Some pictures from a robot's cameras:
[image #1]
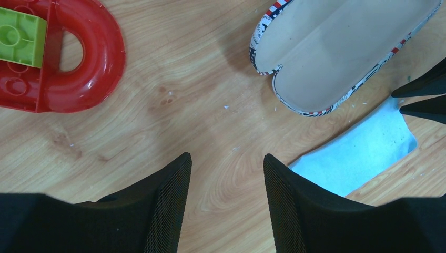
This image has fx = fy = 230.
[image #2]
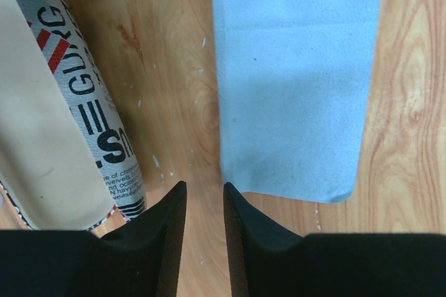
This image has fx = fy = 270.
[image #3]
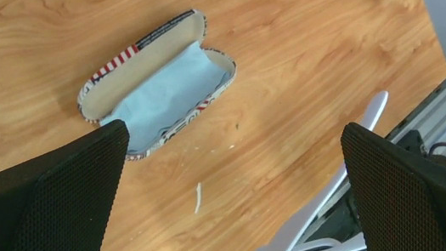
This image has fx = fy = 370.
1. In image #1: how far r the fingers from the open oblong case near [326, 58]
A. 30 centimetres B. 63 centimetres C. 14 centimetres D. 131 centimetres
C. 14 centimetres
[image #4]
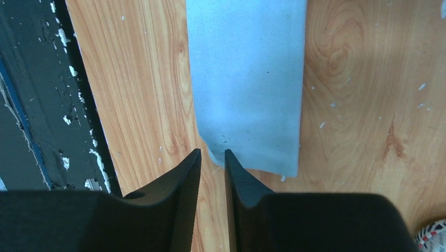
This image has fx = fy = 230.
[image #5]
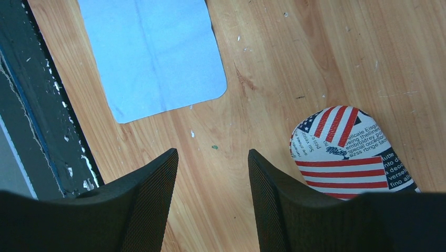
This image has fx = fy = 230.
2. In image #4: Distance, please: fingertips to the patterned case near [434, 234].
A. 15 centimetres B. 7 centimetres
A. 15 centimetres
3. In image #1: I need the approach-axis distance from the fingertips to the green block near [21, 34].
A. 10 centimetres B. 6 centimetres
B. 6 centimetres
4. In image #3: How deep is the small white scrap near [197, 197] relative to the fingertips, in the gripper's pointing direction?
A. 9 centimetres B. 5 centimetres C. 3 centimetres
A. 9 centimetres
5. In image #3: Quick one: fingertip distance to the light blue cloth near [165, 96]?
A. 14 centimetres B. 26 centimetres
B. 26 centimetres
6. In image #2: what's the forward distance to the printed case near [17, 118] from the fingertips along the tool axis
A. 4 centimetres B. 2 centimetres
A. 4 centimetres
